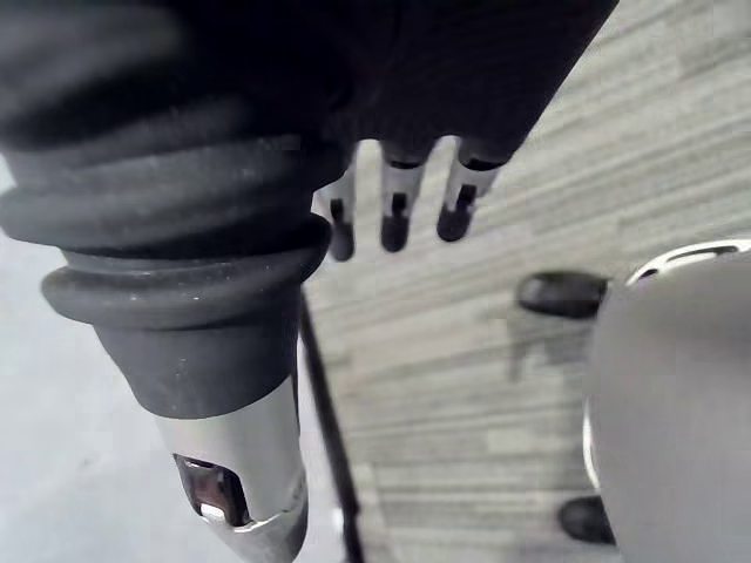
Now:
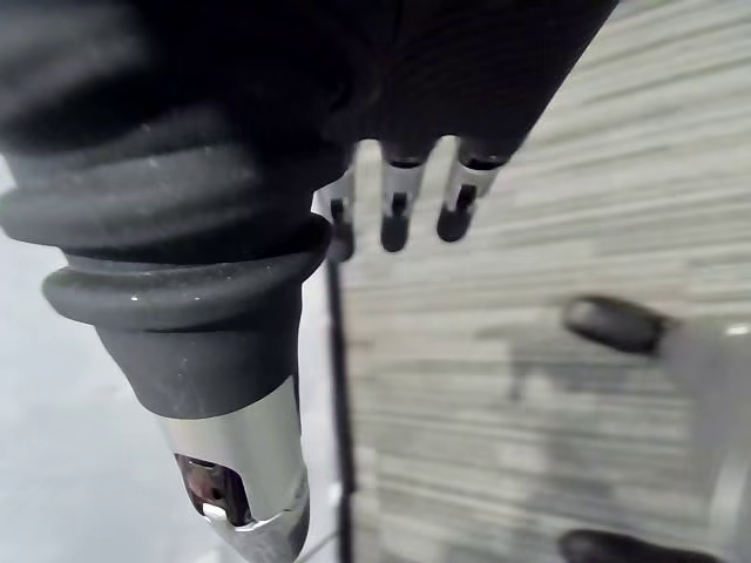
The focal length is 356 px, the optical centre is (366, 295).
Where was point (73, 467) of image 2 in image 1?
[133, 496]
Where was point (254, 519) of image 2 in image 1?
on the gripper
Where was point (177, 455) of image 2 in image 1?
on the gripper
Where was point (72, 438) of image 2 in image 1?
[127, 469]
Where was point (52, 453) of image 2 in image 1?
[111, 485]
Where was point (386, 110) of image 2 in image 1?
on the gripper
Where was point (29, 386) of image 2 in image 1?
[80, 427]
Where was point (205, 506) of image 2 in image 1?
on the gripper
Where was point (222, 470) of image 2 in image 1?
on the gripper
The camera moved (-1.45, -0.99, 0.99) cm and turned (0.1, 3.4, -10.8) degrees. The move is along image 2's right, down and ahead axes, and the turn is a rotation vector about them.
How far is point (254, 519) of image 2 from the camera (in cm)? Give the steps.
Match in image 1: it moves with the camera, so can't triangulate
Estimated depth: about 7.5 cm
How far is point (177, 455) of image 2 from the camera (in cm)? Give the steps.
Match in image 1: it moves with the camera, so can't triangulate
Estimated depth: about 7.0 cm
